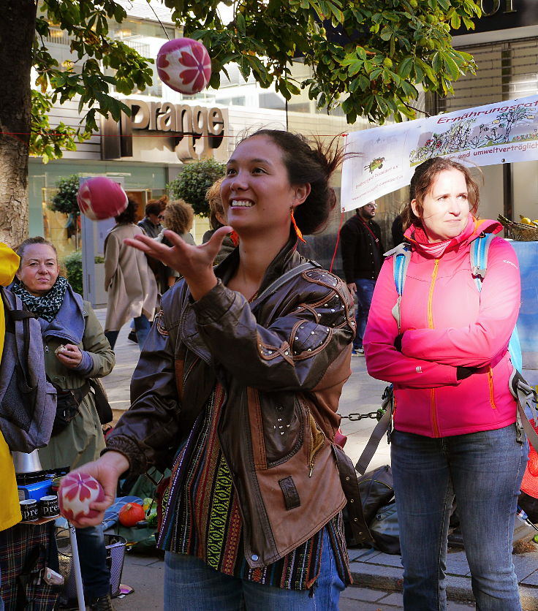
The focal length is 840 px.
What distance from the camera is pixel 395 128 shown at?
5.21 meters

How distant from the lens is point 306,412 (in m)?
2.01

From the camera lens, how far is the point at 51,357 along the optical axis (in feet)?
14.3

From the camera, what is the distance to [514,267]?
9.85 feet

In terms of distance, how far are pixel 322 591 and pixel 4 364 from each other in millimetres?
2089

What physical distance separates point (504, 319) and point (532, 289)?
76.2 inches

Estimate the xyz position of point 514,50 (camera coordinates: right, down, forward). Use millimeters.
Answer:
(3869, -4007, 13172)

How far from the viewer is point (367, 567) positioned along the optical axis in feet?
14.9

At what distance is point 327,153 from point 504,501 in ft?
4.62

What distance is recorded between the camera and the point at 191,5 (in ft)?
23.3

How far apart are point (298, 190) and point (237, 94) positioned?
26492mm

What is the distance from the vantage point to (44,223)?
72.7 feet

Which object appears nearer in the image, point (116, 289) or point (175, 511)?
point (175, 511)

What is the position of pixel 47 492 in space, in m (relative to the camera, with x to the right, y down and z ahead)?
(-0.98, 0.83, 3.69)

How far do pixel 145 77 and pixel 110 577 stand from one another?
4983 mm

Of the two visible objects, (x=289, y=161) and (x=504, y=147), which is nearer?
(x=289, y=161)

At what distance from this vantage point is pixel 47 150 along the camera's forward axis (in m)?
8.86

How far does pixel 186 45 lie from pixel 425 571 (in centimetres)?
302

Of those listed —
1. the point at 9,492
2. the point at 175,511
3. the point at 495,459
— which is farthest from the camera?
the point at 9,492

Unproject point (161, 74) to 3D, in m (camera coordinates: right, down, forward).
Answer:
(-0.60, -1.28, 4.64)

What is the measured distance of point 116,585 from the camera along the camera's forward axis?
14.6ft

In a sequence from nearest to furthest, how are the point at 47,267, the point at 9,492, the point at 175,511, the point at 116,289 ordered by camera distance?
the point at 175,511
the point at 9,492
the point at 47,267
the point at 116,289

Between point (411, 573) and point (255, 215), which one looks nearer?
point (255, 215)
